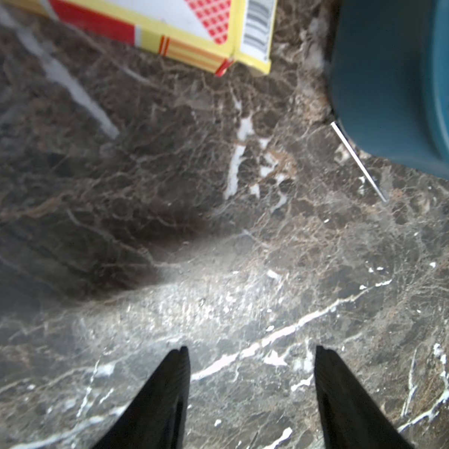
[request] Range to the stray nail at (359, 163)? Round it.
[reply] ~16cm
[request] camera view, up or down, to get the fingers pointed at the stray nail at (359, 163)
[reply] up
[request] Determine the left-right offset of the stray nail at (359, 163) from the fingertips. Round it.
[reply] right by 7cm
